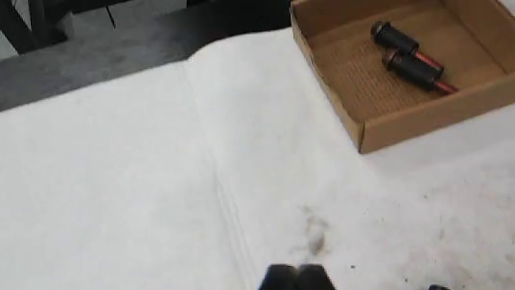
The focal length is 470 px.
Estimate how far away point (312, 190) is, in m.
0.356
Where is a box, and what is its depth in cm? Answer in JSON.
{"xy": [430, 112], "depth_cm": 35.0}
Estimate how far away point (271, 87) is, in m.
0.416
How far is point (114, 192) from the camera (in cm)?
36.9
